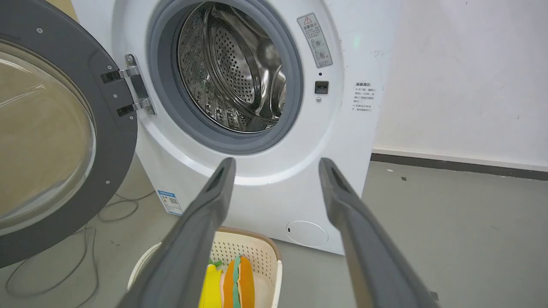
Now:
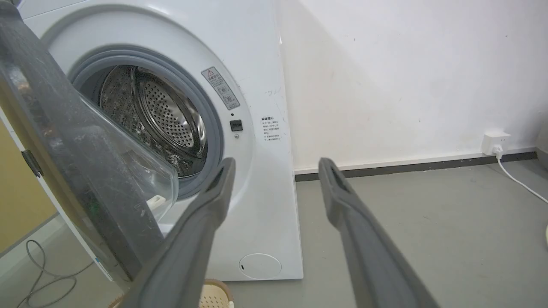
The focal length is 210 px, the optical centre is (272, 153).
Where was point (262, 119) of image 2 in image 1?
[356, 85]
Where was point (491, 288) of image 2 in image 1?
out of view
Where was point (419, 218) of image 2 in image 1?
[486, 227]
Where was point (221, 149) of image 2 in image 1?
[297, 111]
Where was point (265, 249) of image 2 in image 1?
[316, 220]
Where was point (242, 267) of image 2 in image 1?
[289, 230]
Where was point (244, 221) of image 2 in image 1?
[303, 189]
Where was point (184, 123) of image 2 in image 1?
[248, 77]
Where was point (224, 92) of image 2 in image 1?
[318, 46]
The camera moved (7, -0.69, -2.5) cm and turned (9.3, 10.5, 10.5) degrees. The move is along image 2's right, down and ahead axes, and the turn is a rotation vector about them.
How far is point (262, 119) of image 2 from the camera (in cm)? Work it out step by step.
Same point in image 1: (356, 85)
Lens distortion: small
Corrected for the turn = (356, 85) rotated by (-9.3, -10.5, -10.5) degrees = (302, 114)
Shift in x = 302 − 262 = 40 px
Pixels from centre = 302 − 272 = 30 px
Depth = (focal length × move right − pixels from centre × move ahead) / shift = (210 × 7 − 30 × (-2.5)) / 40 = (1470 − (-75)) / 40 = 1545 / 40 = 38.6 cm
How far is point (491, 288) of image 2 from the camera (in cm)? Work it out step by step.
Same point in image 1: out of view, so can't triangulate
Depth by eye ≈ 49.3 cm
